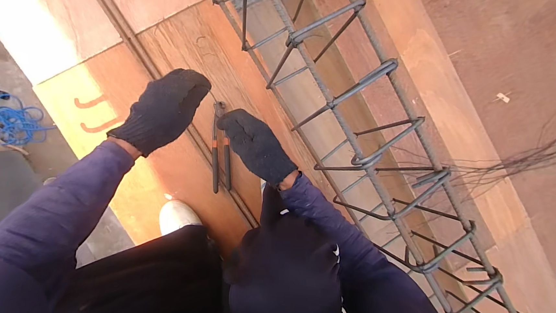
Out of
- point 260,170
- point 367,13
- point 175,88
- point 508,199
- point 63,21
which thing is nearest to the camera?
point 175,88

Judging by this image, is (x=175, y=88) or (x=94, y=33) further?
(x=94, y=33)

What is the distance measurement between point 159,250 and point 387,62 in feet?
1.565

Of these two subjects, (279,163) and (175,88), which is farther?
(279,163)

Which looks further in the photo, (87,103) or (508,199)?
(508,199)

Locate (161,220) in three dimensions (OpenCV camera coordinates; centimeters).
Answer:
(-28.7, 15.8, 60.6)

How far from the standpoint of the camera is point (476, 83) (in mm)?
758

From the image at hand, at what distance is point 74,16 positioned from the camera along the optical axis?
0.587 metres

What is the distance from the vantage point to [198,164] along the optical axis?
64.1 cm

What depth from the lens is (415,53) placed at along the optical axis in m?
0.712

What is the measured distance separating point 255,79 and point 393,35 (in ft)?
1.388

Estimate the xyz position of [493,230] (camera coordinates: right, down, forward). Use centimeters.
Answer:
(69.4, 23.7, 79.1)

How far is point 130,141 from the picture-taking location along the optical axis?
1.046 feet

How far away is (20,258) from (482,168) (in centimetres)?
103.1

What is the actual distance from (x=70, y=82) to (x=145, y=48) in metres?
0.197

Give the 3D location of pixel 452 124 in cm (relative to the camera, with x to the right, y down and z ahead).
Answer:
(53.3, -9.8, 75.0)

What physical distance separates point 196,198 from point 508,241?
1009mm

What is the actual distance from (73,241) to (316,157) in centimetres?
44.9

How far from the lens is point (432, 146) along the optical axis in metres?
0.753

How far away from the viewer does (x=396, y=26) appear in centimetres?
70.7

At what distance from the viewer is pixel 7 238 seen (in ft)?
0.805

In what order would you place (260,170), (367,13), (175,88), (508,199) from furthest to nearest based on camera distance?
(508,199) > (367,13) > (260,170) > (175,88)

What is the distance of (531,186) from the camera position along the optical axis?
0.820m
